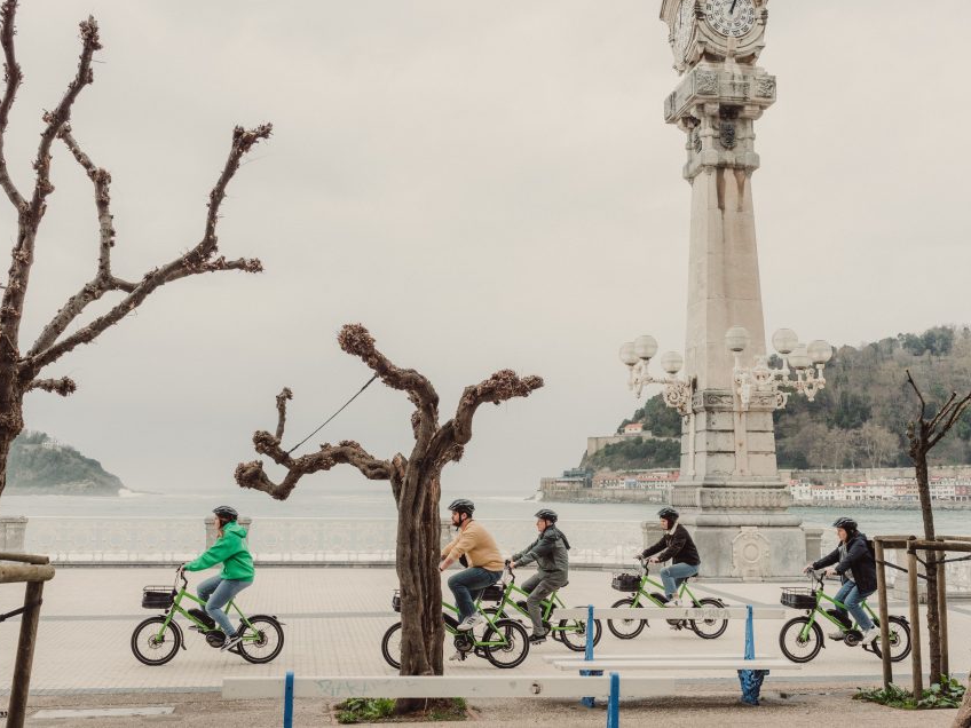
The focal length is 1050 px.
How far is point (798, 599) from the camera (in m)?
10.695
